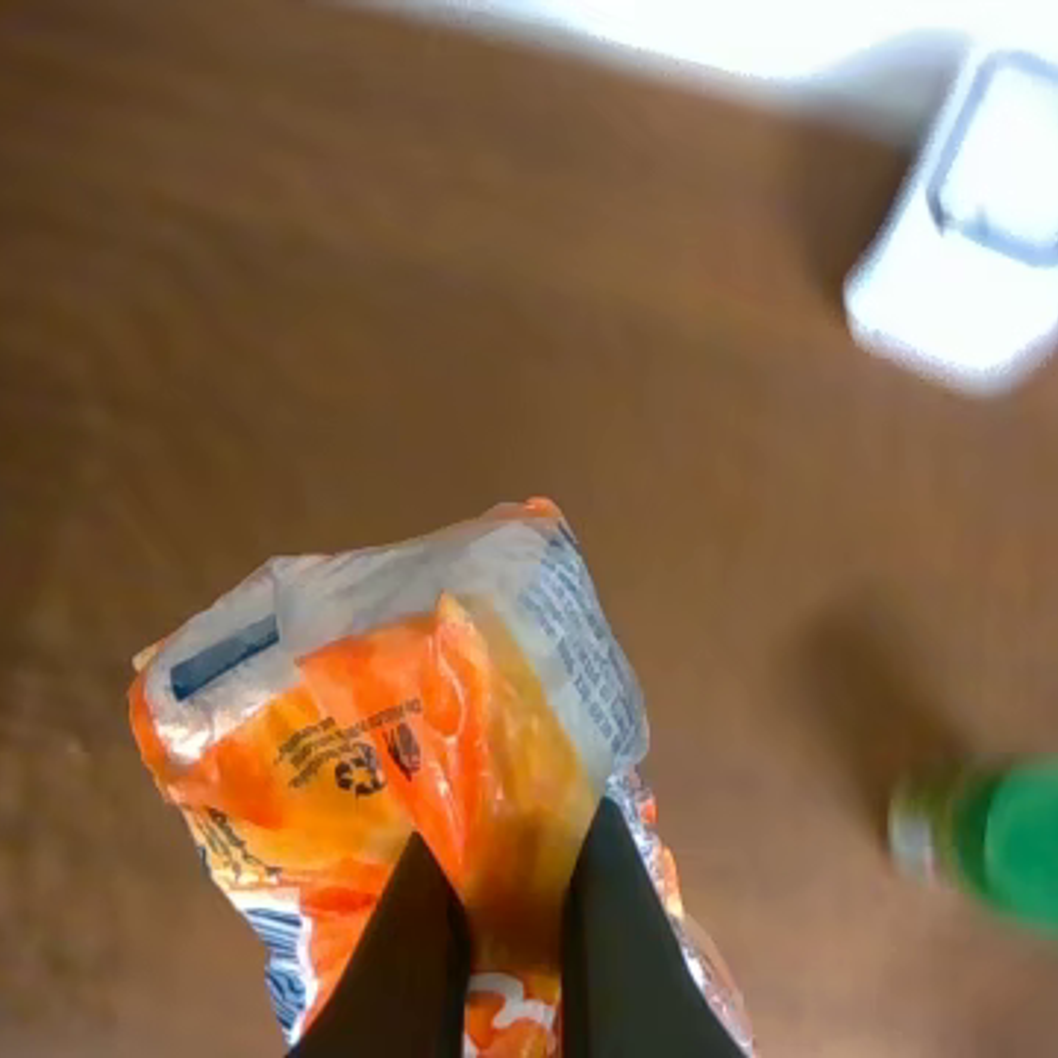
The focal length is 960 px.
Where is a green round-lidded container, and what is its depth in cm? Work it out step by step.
Pixel: (1018, 827)
Opposite edges: (1016, 762), (1016, 918)
Apparent span = 918 - 762 = 156 px
True span ≈ 5.9 cm
Distance from the camera = focal length · true span / apparent span = 960 · 5.9 / 156 = 36.3 cm
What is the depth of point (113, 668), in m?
0.437
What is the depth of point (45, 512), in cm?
45.1
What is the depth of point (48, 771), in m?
0.425
